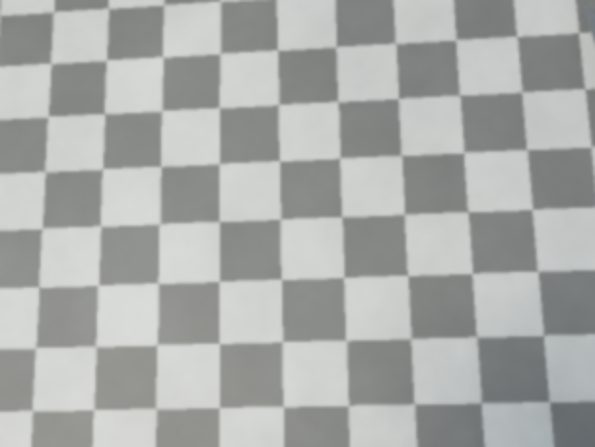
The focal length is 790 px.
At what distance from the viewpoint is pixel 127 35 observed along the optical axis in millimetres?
473

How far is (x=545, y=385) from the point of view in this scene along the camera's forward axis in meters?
0.404

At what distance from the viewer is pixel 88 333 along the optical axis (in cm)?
42.7

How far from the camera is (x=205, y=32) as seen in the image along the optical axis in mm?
470

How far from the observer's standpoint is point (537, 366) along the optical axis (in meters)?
0.407

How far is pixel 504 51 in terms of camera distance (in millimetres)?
454

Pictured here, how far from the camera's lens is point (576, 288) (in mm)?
416

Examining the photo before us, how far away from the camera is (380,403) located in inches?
16.02
